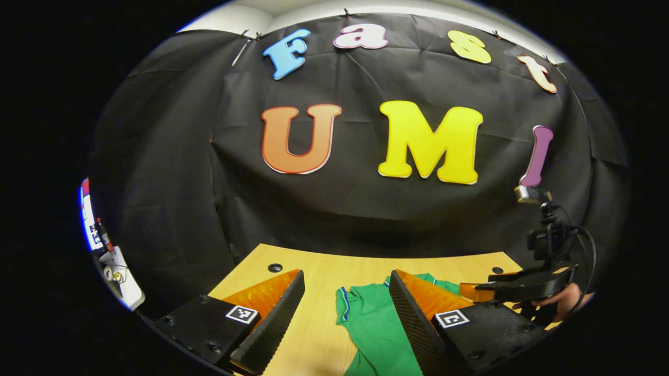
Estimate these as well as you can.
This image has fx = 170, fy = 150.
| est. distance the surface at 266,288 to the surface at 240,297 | 2.2 centimetres |
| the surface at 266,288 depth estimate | 9.0 centimetres |
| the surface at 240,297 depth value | 7.2 centimetres |
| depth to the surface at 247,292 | 8.0 centimetres |
